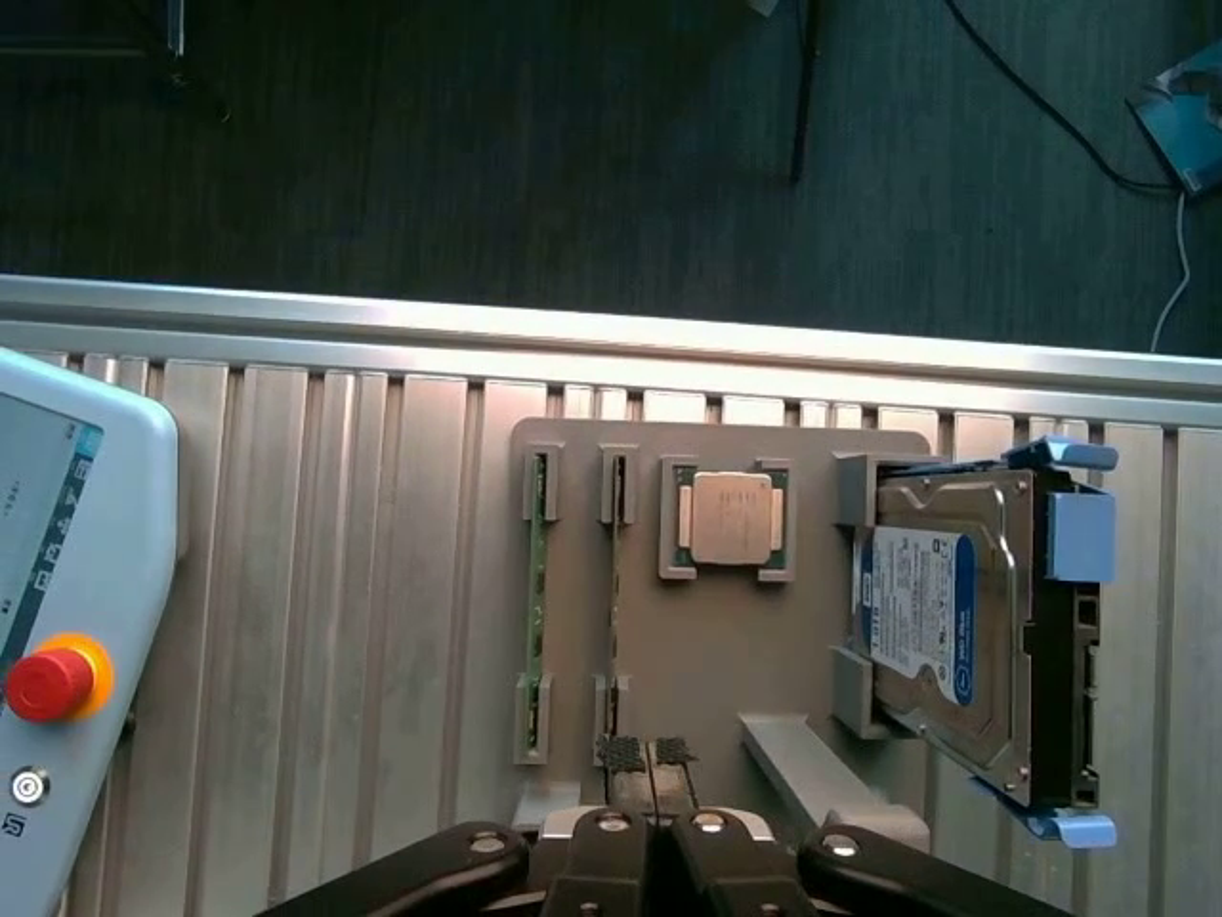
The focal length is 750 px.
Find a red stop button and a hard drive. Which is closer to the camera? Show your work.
Red stop button: at (48, 682), depth: about 30.5 cm
Hard drive: at (978, 631), depth: about 24.8 cm
Compare the depths: 24.8 < 30.5
Closer to the camera: hard drive
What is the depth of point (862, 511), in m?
0.34
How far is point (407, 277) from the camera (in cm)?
120.4
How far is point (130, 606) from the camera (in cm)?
32.6
